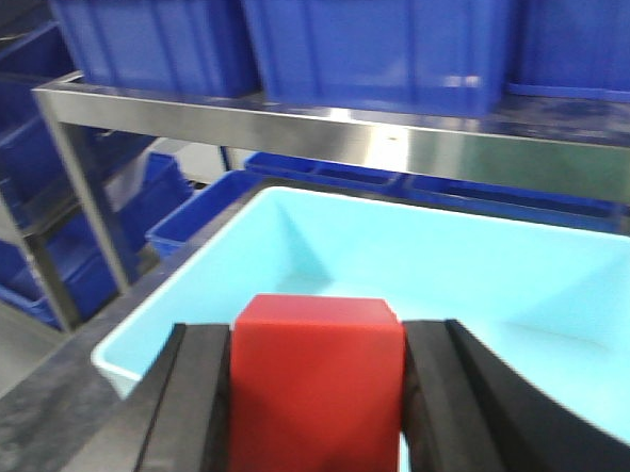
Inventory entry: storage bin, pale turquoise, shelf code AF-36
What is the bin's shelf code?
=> The bin's shelf code is AF-36.
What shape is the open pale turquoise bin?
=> Rectangular
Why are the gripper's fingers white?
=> The gripper's fingers are actually black, not white.
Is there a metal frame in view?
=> Yes, there is.
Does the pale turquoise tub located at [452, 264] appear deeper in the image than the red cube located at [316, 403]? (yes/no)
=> Yes.
